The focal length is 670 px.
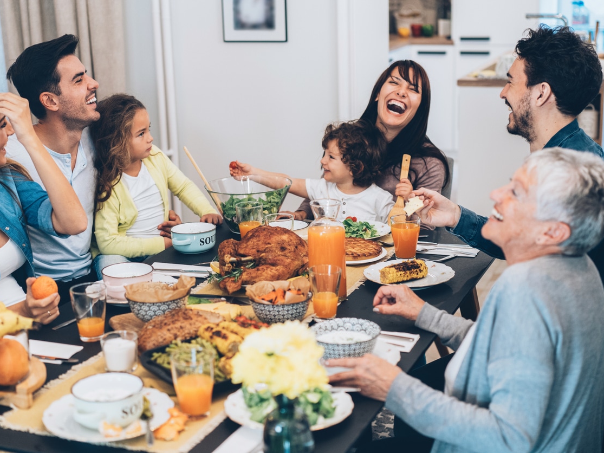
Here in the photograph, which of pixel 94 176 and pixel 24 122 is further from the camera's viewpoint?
pixel 94 176

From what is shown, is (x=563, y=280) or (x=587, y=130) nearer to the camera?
(x=563, y=280)

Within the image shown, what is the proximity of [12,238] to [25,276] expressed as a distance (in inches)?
6.6

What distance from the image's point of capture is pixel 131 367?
1.37 metres

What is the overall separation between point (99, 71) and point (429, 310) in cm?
252

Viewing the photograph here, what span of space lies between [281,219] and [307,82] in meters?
1.79

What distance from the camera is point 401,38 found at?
23.3 ft

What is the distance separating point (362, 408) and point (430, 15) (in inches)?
270

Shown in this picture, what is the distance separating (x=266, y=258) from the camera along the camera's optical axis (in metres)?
1.85

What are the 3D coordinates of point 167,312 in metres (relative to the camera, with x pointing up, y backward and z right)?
(-0.20, -1.53, -0.31)

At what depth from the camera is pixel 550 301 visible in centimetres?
115

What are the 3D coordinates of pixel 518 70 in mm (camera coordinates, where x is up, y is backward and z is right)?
(505, -2191, 700)

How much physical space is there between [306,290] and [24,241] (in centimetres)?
98

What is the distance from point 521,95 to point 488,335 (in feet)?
3.97

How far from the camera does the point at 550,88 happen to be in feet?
6.89

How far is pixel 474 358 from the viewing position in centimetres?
123

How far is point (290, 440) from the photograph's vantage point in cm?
97

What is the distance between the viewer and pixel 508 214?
1254 mm

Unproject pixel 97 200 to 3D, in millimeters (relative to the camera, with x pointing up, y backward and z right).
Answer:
(99, -2571, -786)

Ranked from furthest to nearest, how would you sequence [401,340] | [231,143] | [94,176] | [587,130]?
[587,130] > [231,143] > [94,176] > [401,340]

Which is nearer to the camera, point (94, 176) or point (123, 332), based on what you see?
point (123, 332)

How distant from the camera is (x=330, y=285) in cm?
162

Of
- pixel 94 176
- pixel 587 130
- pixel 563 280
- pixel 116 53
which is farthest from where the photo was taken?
pixel 587 130
